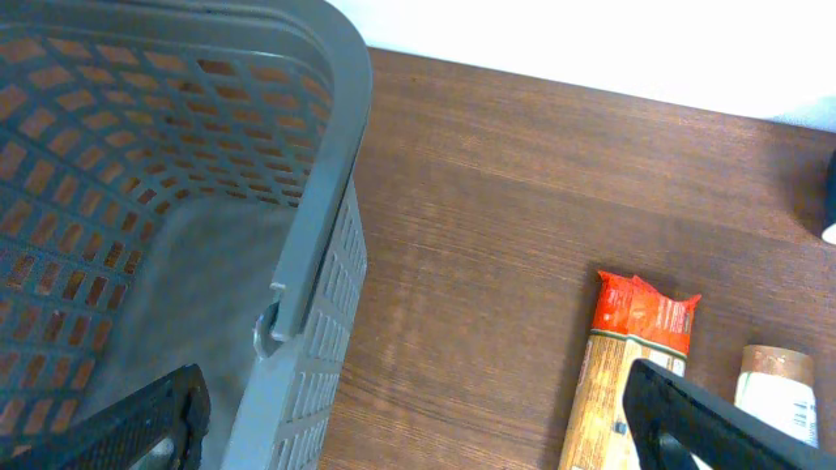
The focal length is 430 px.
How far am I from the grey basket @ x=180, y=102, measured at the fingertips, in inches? 12.1 in.
